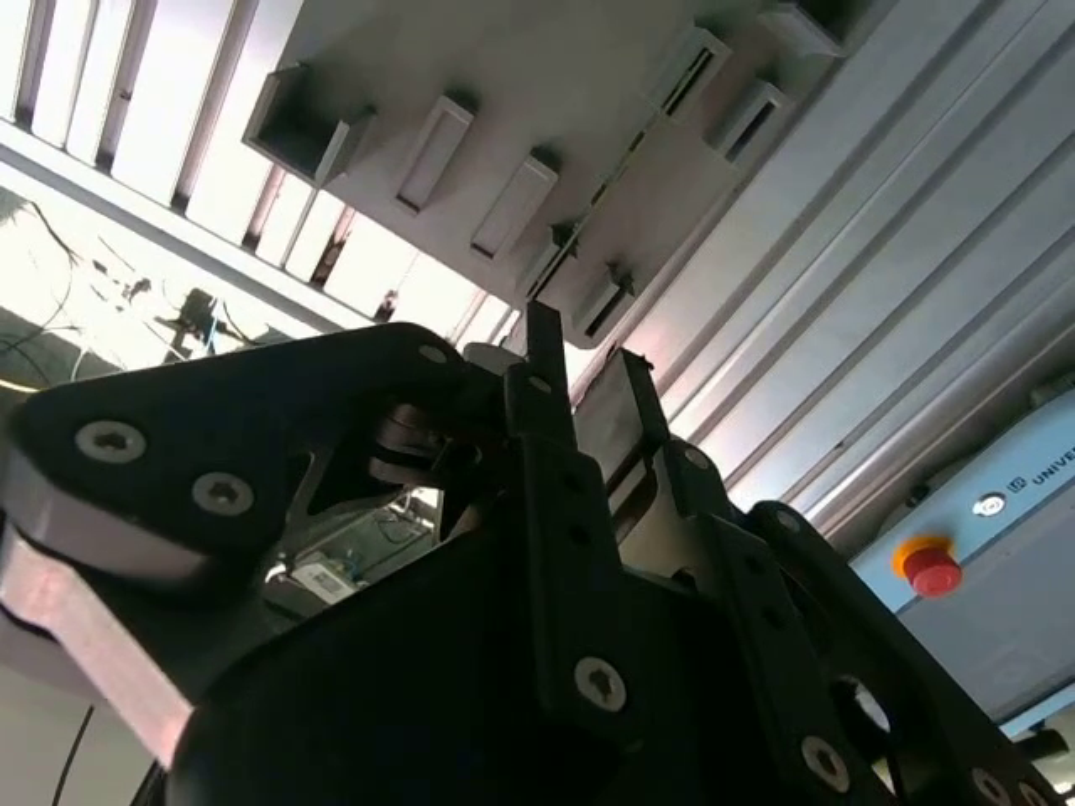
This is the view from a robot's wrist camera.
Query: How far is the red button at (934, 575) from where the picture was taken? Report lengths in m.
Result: Approximately 0.384 m.
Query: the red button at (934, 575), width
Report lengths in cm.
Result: Approximately 2.8 cm.
